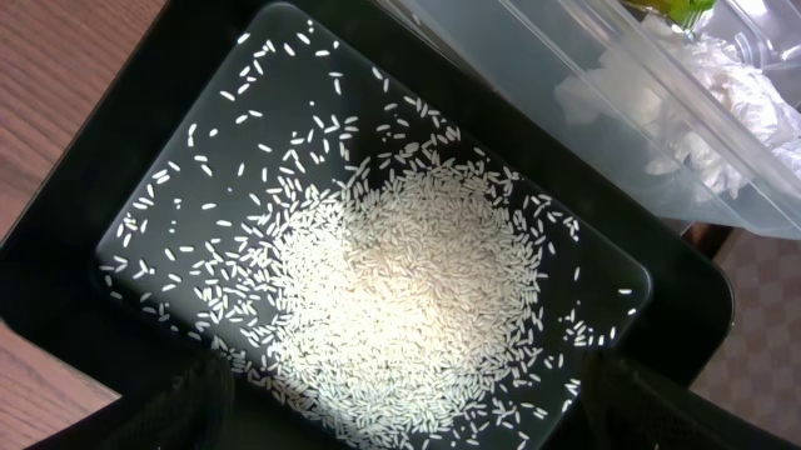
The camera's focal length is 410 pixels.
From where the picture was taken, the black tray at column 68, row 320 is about 17 cm away.
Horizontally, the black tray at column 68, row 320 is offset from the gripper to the left.
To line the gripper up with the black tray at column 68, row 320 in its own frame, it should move 14 cm to the left and 4 cm down.
